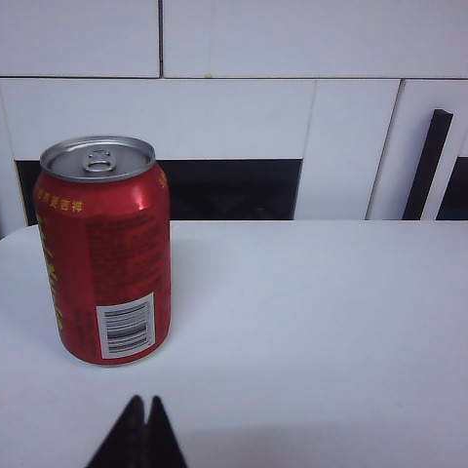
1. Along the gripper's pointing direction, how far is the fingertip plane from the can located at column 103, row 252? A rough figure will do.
11 centimeters
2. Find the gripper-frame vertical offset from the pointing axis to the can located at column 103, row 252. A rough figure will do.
3 centimeters down
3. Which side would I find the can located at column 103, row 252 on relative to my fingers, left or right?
Left
